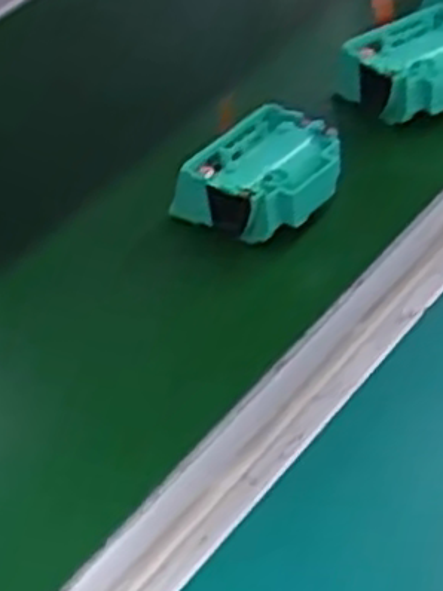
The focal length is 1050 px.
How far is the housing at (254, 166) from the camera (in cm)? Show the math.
Edges: (196, 153), (329, 199)
Physical size ~ 7.6 cm
Apparent size = sqrt((329 - 196)**2 + (199 - 153)**2) = 141 px
Distance from the camera = focal length * physical size / apparent size = 1050 * 7.6 / 141 = 56.6 cm
